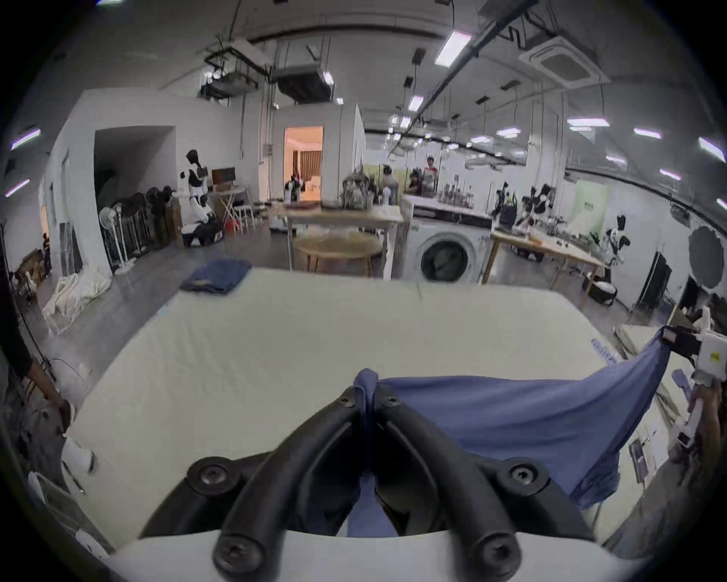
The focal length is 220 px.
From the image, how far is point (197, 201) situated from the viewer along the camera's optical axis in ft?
8.217

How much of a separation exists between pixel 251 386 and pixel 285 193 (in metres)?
3.293

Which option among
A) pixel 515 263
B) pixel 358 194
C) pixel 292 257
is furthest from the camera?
pixel 515 263

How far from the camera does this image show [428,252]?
140.7cm

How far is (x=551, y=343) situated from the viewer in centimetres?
59.7

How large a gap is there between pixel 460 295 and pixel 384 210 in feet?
3.117

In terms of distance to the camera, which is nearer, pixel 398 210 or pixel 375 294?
pixel 375 294

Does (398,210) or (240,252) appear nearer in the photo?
(398,210)

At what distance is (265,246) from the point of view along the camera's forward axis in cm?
288.5

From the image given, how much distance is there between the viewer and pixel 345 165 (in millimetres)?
5262

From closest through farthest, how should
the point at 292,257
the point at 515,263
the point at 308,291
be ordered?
the point at 308,291
the point at 292,257
the point at 515,263

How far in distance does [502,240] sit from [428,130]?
297.11 inches

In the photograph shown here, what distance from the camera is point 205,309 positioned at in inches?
24.21

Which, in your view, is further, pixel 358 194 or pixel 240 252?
pixel 240 252

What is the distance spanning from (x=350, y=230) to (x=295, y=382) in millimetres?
1742

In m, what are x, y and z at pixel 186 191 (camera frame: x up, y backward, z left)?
(1.511, -2.306, 2.692)

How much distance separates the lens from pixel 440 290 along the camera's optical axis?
2.920 ft

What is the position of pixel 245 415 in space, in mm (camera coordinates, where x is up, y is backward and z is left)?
(-257, -355, 245)

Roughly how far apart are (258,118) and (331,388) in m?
6.317

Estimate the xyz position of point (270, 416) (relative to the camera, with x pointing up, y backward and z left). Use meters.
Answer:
(-0.255, -0.367, 0.191)

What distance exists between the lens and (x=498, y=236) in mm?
1320

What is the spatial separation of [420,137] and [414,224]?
749.5 cm

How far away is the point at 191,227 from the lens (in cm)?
258.5
